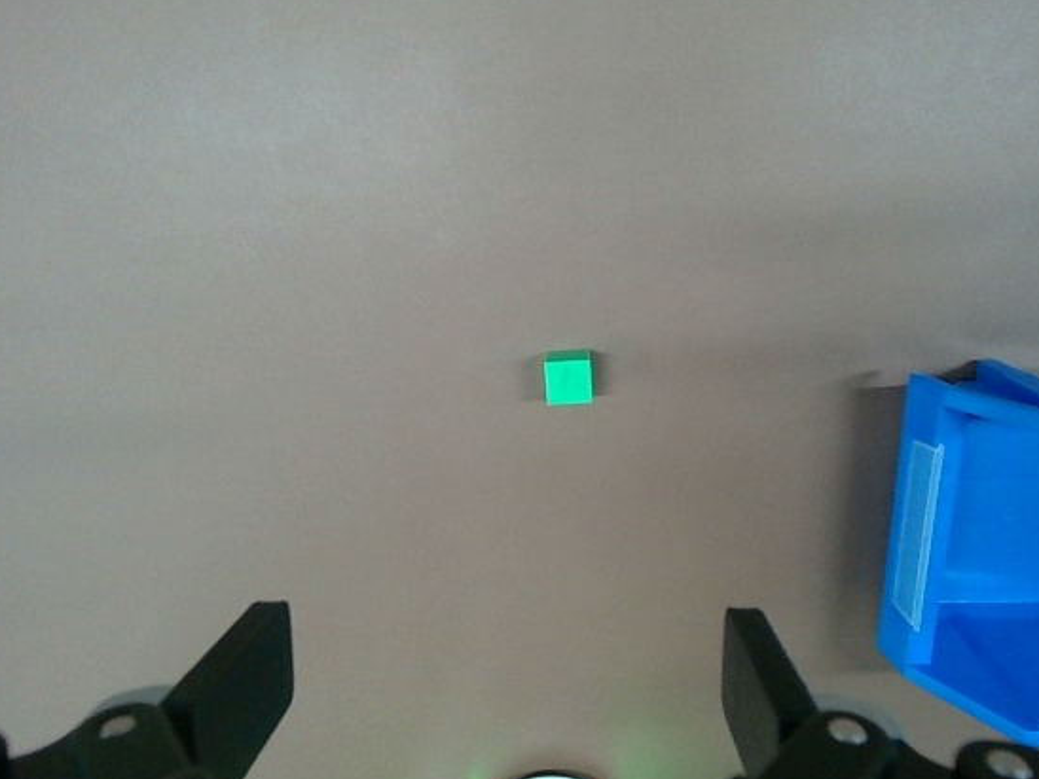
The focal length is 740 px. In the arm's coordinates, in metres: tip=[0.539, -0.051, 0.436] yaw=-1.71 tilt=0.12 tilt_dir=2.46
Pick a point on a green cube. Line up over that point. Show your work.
Green cube: at (565, 368)
Where the gripper would land: (576, 356)
Gap right in the image ≈ -0.008 m
Gap up in the image ≈ -0.008 m
Image right, in the arm's axes = (cos(yaw), sin(yaw)) = (cos(-1.71), sin(-1.71)) = (-0.139, -0.990)
Image up, in the arm's axes = (-sin(yaw), cos(yaw)) = (0.990, -0.139)
Move = gap right · image right + gap up · image up = -0.008 · (-0.139, -0.990) + (-0.008) · (0.990, -0.139) = (-0.007, 0.009) m
Target = tip + move = (0.539, -0.051) + (-0.007, 0.009) = (0.532, -0.042) m
Length of the move = √((-0.007)² + 0.009²) = 0.011 m
Lined up to begin with (within 0.02 m)? 0.011 < 0.02, so yes
